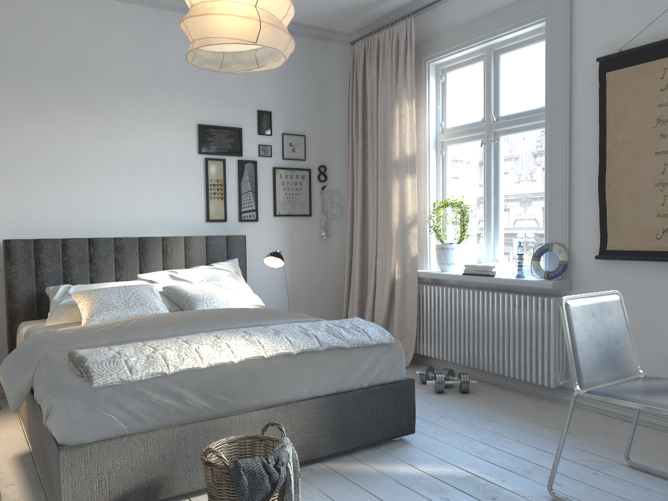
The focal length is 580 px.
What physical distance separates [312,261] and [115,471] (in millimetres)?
3157

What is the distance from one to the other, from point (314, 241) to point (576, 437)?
2818mm

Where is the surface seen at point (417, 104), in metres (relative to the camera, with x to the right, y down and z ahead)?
(0.66, -1.23, 4.56)

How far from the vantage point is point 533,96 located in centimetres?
382

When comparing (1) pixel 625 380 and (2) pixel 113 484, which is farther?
(1) pixel 625 380

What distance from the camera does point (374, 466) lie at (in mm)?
2629

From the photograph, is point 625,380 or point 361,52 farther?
point 361,52

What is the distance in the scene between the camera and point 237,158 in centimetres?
471

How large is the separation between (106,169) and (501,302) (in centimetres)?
291

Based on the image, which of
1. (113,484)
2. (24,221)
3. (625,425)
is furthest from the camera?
(24,221)

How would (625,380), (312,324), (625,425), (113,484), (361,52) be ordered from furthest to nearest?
1. (361,52)
2. (625,425)
3. (312,324)
4. (625,380)
5. (113,484)

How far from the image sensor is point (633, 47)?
10.3 ft

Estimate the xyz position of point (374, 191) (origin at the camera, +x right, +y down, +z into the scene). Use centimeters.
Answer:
(33, -57, 473)

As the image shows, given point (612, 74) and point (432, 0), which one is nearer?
point (612, 74)

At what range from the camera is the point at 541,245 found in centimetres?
382

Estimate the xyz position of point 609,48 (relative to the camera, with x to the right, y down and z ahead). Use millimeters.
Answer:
(1543, -1190, 3238)

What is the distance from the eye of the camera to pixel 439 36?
432 centimetres

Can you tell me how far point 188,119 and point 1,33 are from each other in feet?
4.32

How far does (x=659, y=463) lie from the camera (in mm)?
2613

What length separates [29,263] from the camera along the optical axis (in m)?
3.77

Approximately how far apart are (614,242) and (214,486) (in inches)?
98.6

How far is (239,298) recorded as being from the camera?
3944 millimetres

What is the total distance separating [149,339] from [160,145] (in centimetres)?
200
